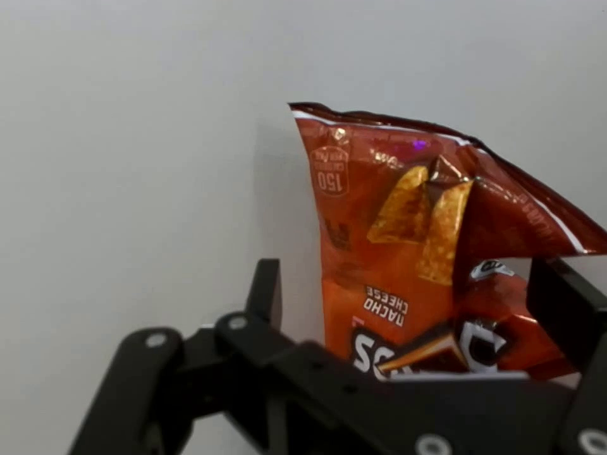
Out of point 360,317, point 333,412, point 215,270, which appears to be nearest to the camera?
point 333,412

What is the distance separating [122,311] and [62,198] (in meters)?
0.059

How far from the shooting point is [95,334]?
22.7cm

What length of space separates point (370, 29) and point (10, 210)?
0.176 m

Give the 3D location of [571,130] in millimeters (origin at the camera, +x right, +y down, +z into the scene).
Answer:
(126, -46, 215)

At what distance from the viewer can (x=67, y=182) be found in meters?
0.207

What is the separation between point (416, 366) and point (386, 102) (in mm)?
114

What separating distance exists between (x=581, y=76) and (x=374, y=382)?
0.193m

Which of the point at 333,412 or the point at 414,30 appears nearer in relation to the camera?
the point at 333,412

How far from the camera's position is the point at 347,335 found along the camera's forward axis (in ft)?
0.605

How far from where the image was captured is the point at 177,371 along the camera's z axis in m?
0.104

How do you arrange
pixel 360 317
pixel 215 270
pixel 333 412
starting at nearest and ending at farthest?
pixel 333 412
pixel 360 317
pixel 215 270

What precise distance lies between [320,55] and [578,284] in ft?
0.439

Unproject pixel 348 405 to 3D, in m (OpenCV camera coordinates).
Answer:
(0.008, 0.031, 0.080)

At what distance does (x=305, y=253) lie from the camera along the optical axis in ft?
0.733

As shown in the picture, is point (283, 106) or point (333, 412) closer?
point (333, 412)

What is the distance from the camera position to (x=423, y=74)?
20.4 cm

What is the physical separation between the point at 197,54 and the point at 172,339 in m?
0.132

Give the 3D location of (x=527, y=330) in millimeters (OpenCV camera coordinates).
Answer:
(78, 36, 160)

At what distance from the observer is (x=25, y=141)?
7.91 inches

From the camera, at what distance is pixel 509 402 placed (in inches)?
3.46

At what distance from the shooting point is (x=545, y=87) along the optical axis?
0.686ft
